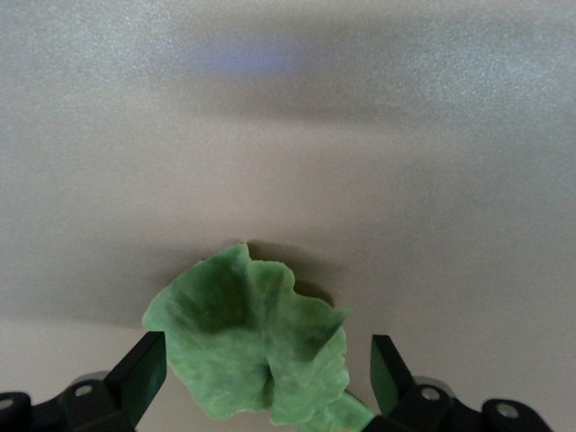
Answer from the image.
Prompt: The leaf at <247, 347> — how much sideways and how much up or down to line up, in m? Tell me briefly.
Response: Move the gripper 0.009m to the left and 0.004m up.

